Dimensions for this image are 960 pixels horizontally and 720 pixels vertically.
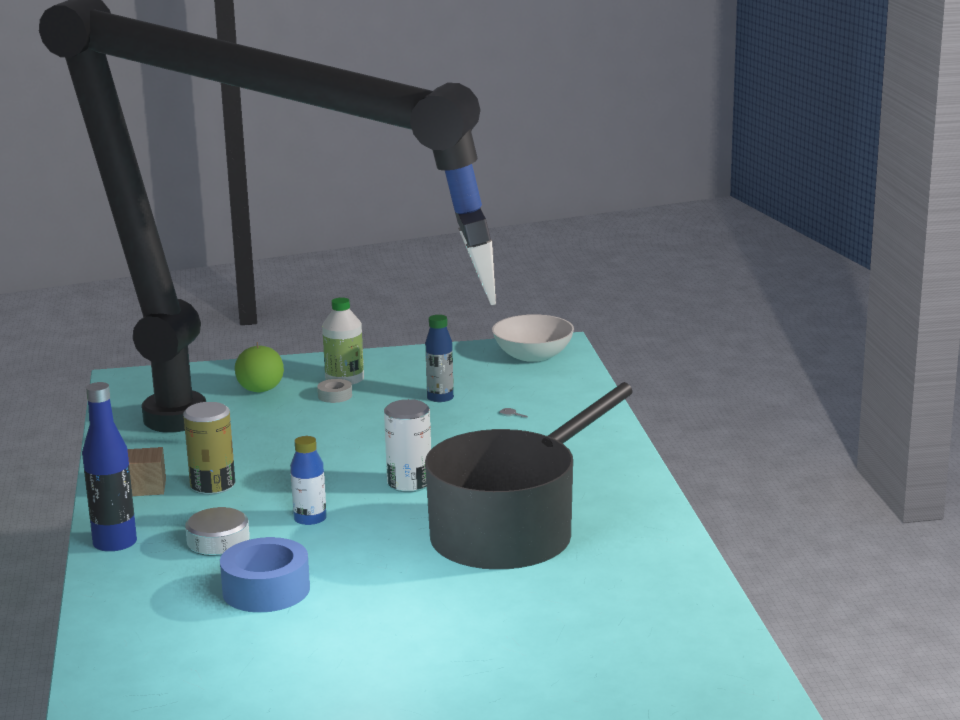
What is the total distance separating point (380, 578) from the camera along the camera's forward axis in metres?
2.24

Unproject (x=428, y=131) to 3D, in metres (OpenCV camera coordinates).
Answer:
(-0.071, -0.316, 2.367)

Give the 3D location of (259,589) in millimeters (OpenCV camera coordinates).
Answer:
(-278, 289, 2152)

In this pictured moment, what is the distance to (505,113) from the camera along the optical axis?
580.6 centimetres

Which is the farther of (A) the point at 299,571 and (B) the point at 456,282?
(B) the point at 456,282

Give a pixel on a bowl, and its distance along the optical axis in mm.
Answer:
(533, 336), 3004 mm

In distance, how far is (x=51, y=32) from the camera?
2.50 m

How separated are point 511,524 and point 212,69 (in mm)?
792

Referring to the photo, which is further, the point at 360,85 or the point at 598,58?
the point at 598,58

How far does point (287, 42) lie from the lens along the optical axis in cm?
545.1

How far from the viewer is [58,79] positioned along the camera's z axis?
523.4cm

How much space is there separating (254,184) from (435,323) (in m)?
2.96

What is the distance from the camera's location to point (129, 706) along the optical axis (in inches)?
77.63

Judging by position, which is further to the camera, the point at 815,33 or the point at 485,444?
the point at 815,33

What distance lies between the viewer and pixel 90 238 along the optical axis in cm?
544.0

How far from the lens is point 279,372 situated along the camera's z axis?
281.3cm

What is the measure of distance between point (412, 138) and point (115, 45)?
3.26 meters

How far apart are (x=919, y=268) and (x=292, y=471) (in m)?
1.76
